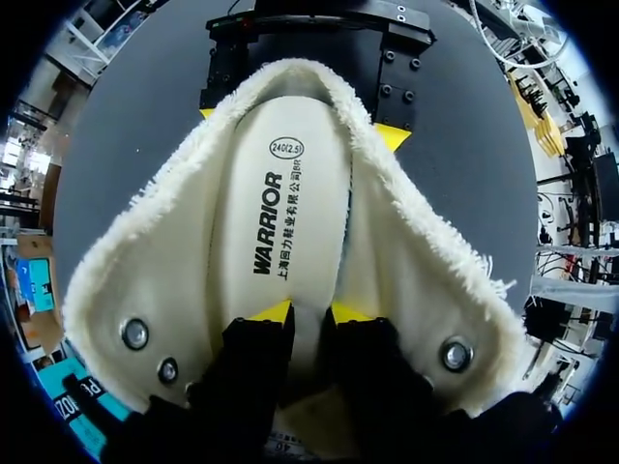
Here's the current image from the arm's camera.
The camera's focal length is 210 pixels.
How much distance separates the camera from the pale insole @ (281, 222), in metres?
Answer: 0.093 metres
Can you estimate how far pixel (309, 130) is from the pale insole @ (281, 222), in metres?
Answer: 0.047 metres
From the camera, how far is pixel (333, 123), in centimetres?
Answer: 9.0 centimetres
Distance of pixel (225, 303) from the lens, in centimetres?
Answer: 9.0 centimetres
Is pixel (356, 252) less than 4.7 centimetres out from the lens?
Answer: no
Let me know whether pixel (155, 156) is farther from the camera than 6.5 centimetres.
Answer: yes
